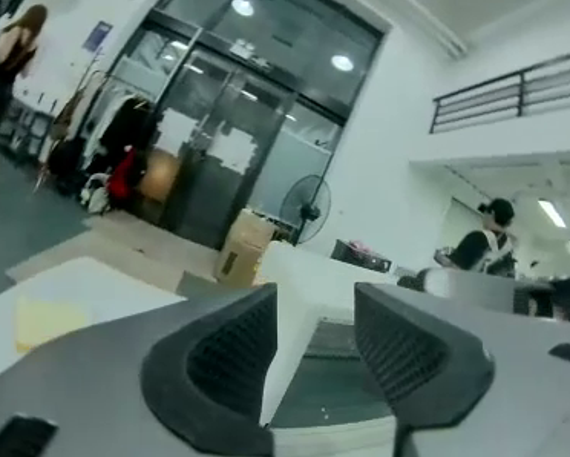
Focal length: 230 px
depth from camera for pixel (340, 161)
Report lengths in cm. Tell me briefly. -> Approximately 304 cm.
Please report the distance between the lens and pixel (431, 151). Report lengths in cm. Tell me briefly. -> Somewhere near 281 cm.
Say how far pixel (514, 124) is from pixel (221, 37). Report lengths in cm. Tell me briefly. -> 399 cm
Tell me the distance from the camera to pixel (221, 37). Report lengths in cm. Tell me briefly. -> Approximately 257 cm.
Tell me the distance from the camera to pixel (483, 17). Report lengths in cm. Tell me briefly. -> 188 cm, roughly.
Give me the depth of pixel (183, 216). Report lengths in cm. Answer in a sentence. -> It's 304 cm away.
